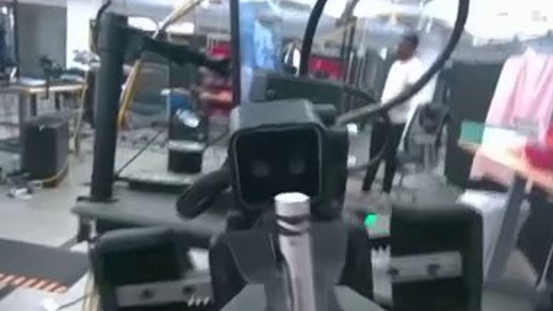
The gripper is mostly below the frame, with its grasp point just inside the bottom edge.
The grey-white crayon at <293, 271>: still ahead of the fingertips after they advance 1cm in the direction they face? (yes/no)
yes

